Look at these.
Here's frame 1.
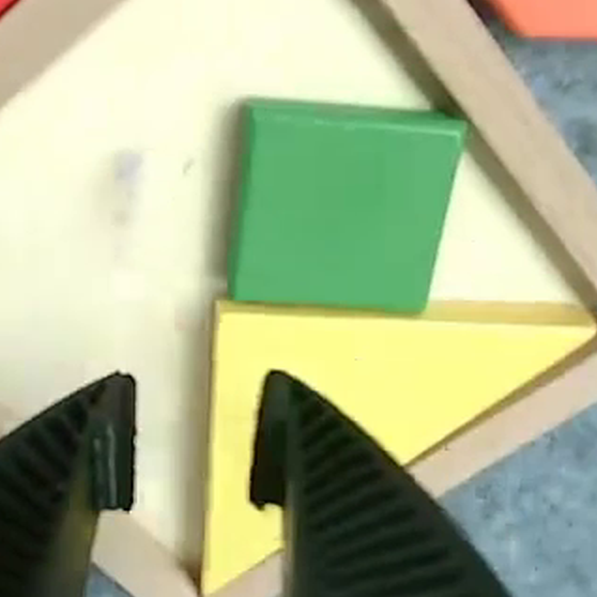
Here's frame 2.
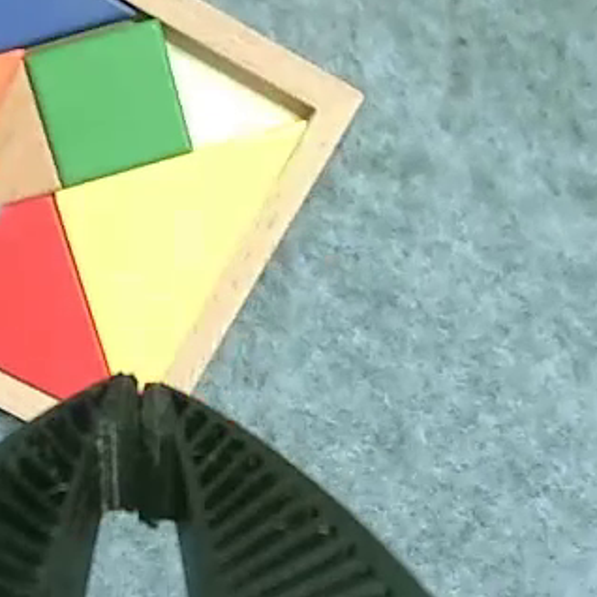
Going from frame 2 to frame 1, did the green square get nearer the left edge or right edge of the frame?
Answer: Right edge
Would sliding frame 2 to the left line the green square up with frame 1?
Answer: No
